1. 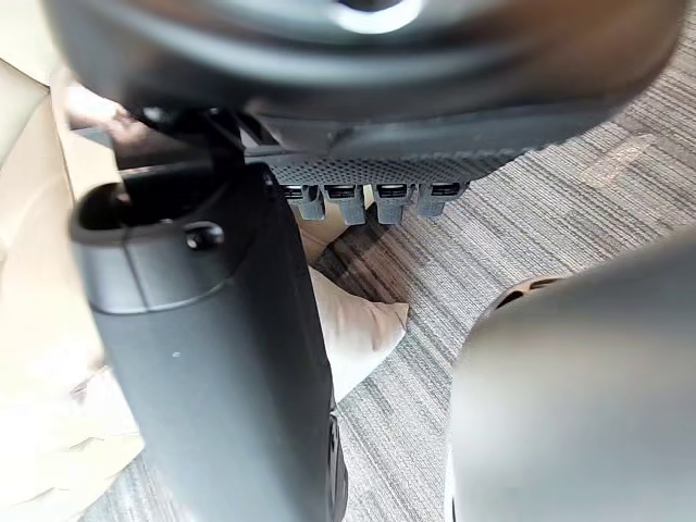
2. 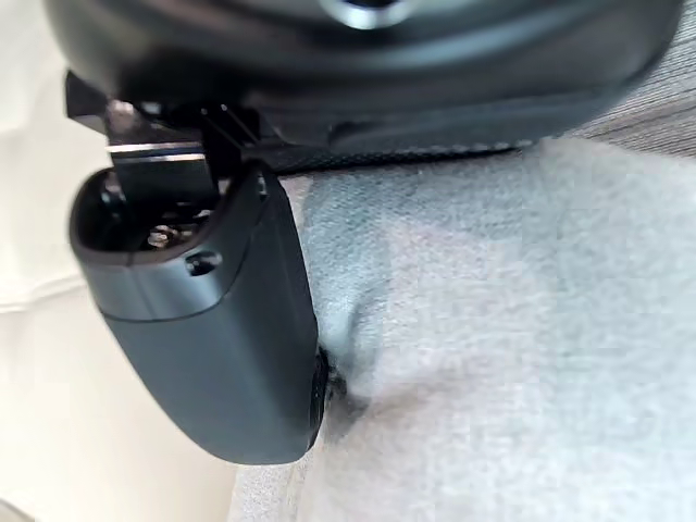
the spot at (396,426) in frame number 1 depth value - 59.3 cm.
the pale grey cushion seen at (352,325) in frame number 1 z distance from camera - 53.7 cm.
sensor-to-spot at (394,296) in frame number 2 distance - 8.1 cm.
